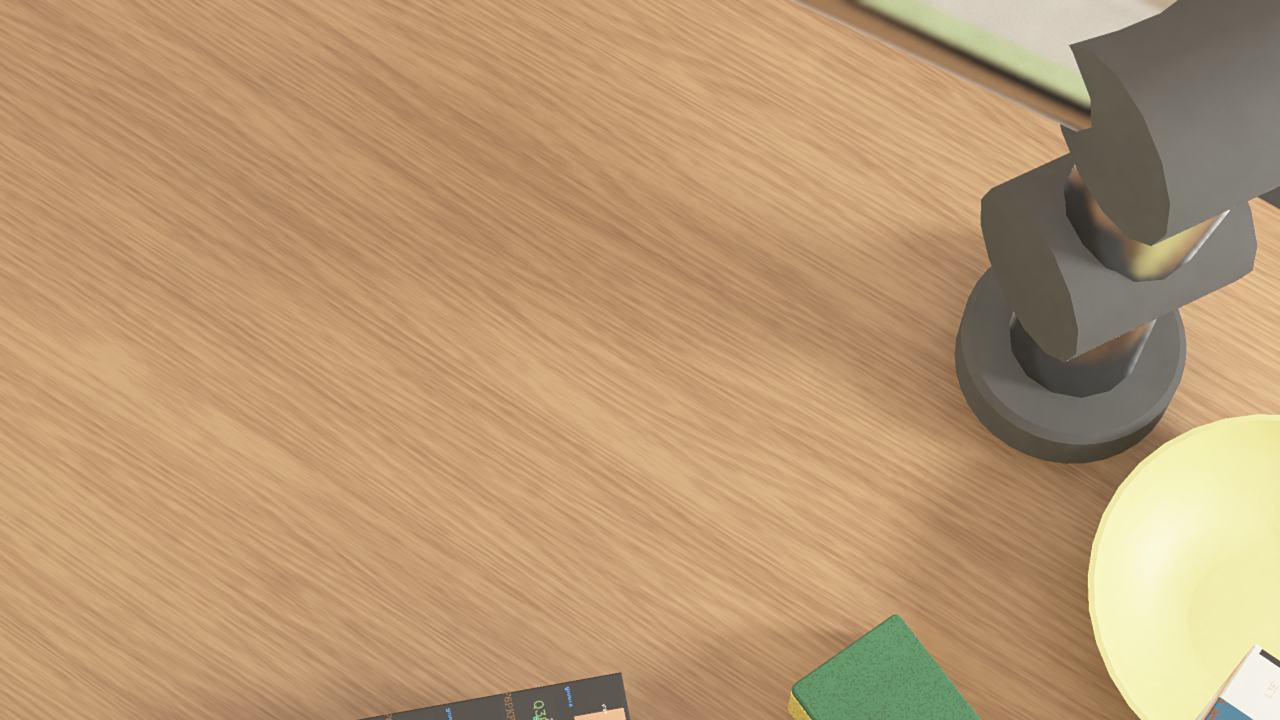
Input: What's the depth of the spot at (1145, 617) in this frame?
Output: 1.249 metres
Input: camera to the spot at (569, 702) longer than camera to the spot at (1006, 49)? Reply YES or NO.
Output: YES
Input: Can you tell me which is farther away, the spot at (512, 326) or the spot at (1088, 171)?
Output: The spot at (512, 326)
